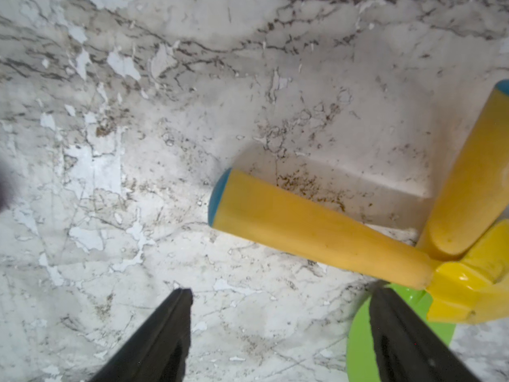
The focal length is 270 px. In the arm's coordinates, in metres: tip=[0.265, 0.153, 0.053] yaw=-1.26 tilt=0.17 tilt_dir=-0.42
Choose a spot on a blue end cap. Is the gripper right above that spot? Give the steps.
Blue end cap: at (217, 192)
Where the gripper would land: (265, 225)
Offset right in the image ≈ -0.021 m
Offset up in the image ≈ 0.030 m
Image right, in the arm's axes = (cos(yaw), sin(yaw)) = (cos(-1.26), sin(-1.26)) = (0.306, -0.952)
Image up, in the arm's axes = (-sin(yaw), cos(yaw)) = (0.952, 0.306)
Move = offset right × image right + offset up × image up = -0.021 × (0.306, -0.952) + 0.030 × (0.952, 0.306) = (0.022, 0.029) m
Target = tip + move = (0.265, 0.153) + (0.022, 0.029) = (0.287, 0.182) m
Distance to move = √(0.022² + 0.029²) = 0.036 m
Lined up (within 0.02 m)? 0.036 ≥ 0.02, so no
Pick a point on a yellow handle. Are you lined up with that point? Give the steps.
Yellow handle: at (258, 212)
Where the gripper would land: (265, 225)
Offset right in the image ≈ -0.005 m
Offset up in the image ≈ 0.023 m
Image right, in the arm's axes = (cos(yaw), sin(yaw)) = (cos(-1.26), sin(-1.26)) = (0.306, -0.952)
Image up, in the arm's axes = (-sin(yaw), cos(yaw)) = (0.952, 0.306)
Move = offset right × image right + offset up × image up = -0.005 × (0.306, -0.952) + 0.023 × (0.952, 0.306) = (0.020, 0.012) m
Target = tip + move = (0.265, 0.153) + (0.020, 0.012) = (0.285, 0.165) m
Distance to move = √(0.020² + 0.012²) = 0.023 m
Lined up (within 0.02 m)? 0.023 ≥ 0.02, so no
